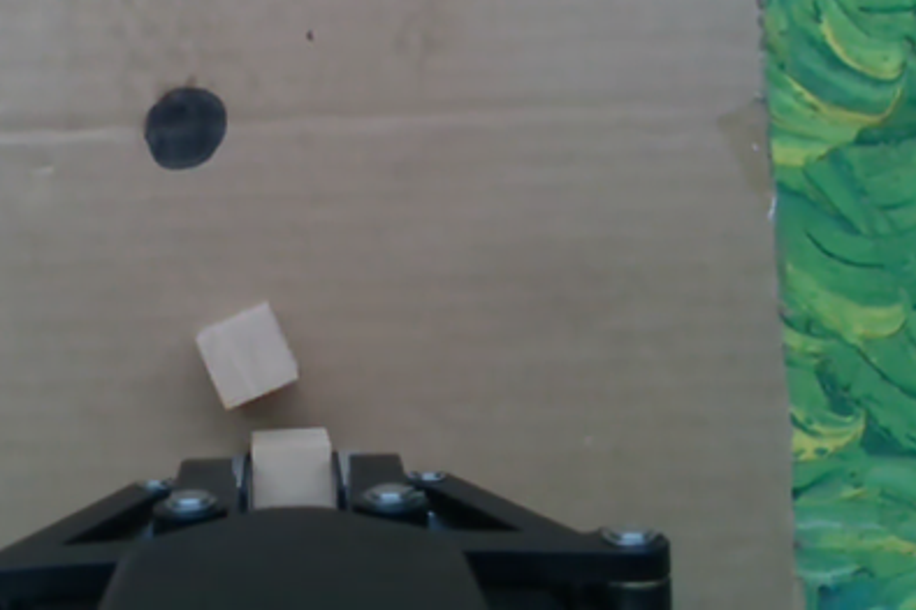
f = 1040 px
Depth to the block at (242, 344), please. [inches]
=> 10.4 inches.
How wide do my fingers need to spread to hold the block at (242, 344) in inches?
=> 0.8 inches.
